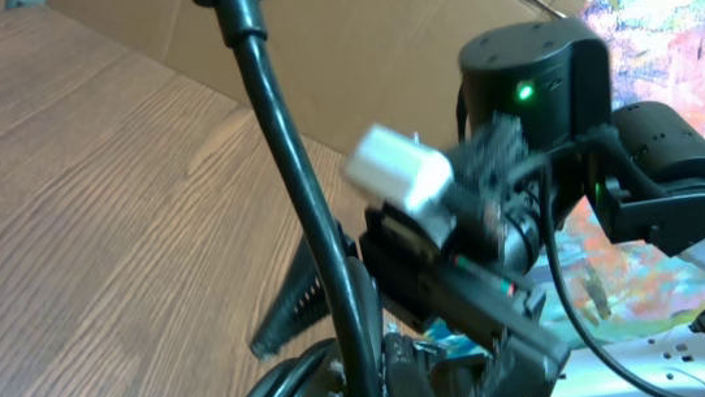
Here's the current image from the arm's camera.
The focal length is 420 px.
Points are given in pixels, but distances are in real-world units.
Query: dist point x=9, y=76 to point x=678, y=322?
Result: About 163.2 centimetres, straight-line.
Query: How far is point x=13, y=335 from point x=230, y=169?
Result: Estimated: 36.6 centimetres.
Query: Using depth, how far is point x=602, y=331 from point x=43, y=357?
Result: Estimated: 134.8 centimetres.
Query: Which lies at a shorter distance from the camera: point x=602, y=331 or point x=230, y=169?
Result: Point x=230, y=169, by the look of it.
Query: How much more remote from the camera is point x=678, y=322 than point x=43, y=357?
Result: It's 76.2 centimetres deeper.
Query: depth of point x=9, y=76
Result: The depth is 62.8 centimetres.
